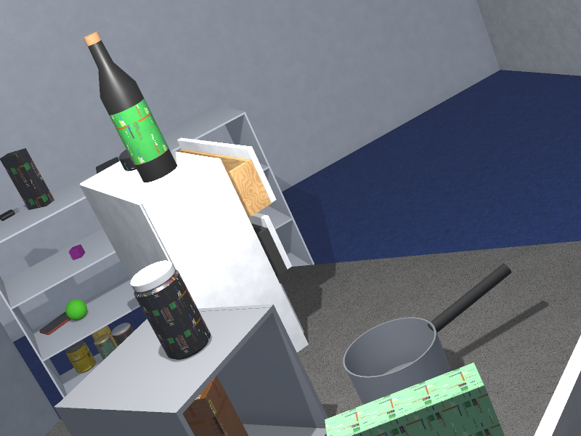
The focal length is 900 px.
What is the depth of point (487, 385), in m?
1.49
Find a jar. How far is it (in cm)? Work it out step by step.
Position in the image: (171, 310)
Edge pixels: (147, 266), (193, 354)
Size in pixels = √((193 − 147)² + (354 − 266)²) = 99 px
Physical size ≈ 15.7 cm
Distance from the camera = focal length × physical size / size in pixels = 900 × 15.7 / 99 = 142.7 cm
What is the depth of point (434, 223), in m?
3.81
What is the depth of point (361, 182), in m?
4.62
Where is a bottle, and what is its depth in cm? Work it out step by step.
Position in the image: (131, 115)
Edge pixels: (90, 34), (161, 177)
Size in pixels = √((161 − 90)² + (177 − 34)²) = 160 px
Physical size ≈ 30.3 cm
Distance from the camera = focal length × physical size / size in pixels = 900 × 30.3 / 160 = 170.4 cm
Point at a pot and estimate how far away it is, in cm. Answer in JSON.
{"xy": [406, 347], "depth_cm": 163.0}
